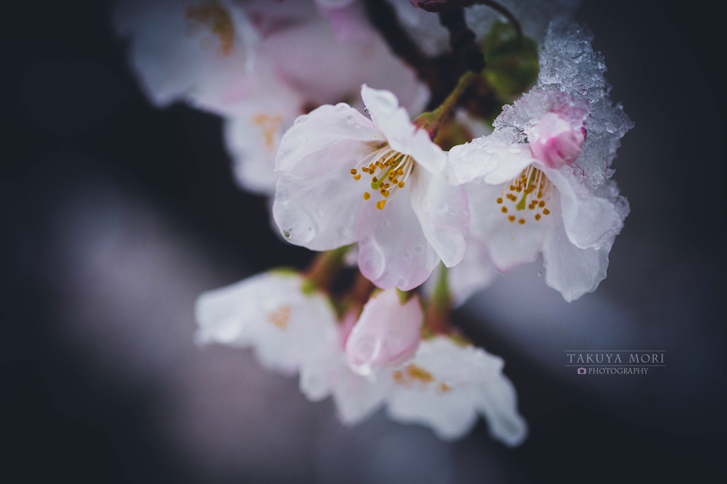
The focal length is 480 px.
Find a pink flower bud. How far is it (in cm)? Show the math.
Position in the image: (385, 333)
Edges: (352, 370), (416, 296)
Span in the image = √((416 − 352)² + (370 − 296)²) = 98 px
Physical span ≈ 1.5 cm
Distance = focal length × physical span / span in the image = 480 × 1.5 / 98 = 7.3 cm
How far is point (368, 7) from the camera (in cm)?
8.0
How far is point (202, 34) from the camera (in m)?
0.101
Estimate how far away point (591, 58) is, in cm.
6.0
